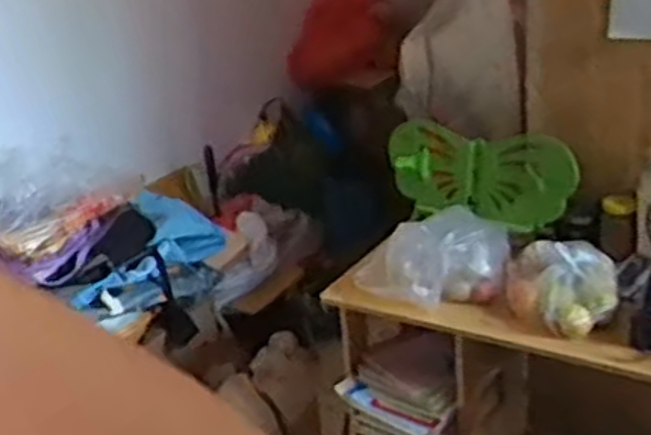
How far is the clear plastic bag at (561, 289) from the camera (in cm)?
160.0
